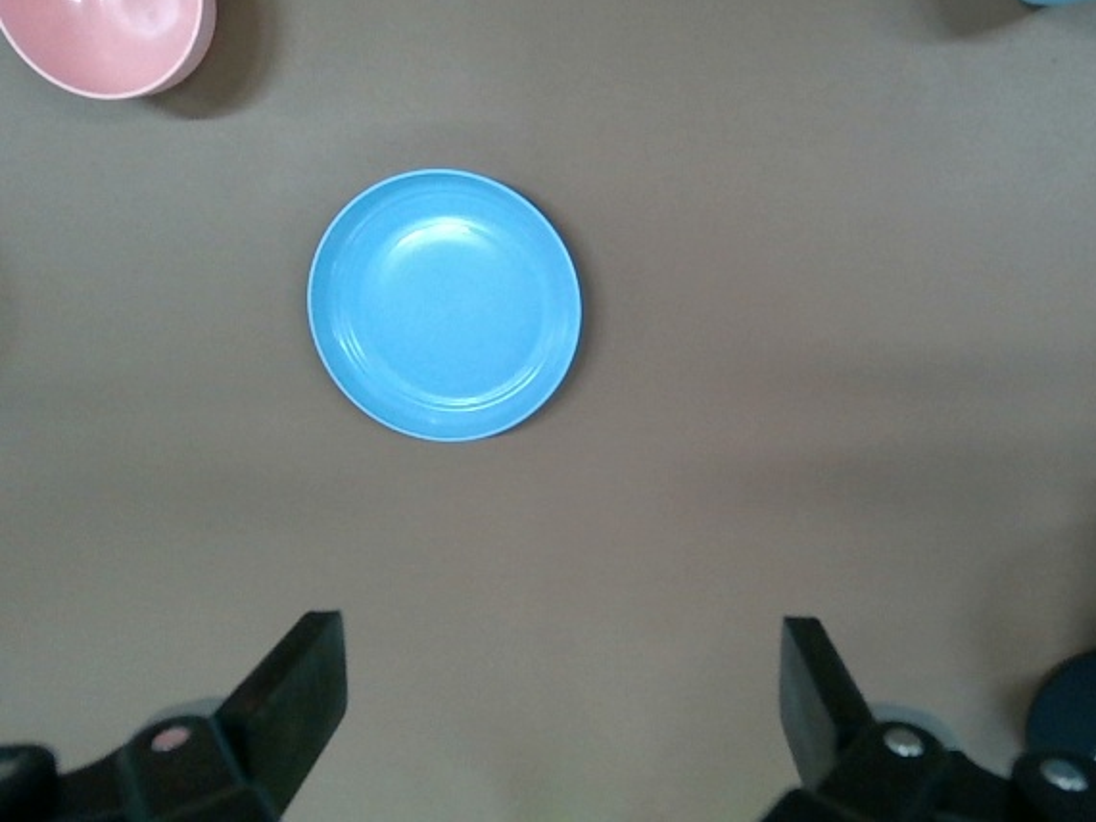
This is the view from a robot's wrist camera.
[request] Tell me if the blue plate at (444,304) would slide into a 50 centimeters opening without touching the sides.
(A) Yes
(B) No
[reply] A
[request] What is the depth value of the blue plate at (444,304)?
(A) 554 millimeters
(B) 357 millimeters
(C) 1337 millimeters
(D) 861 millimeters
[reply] A
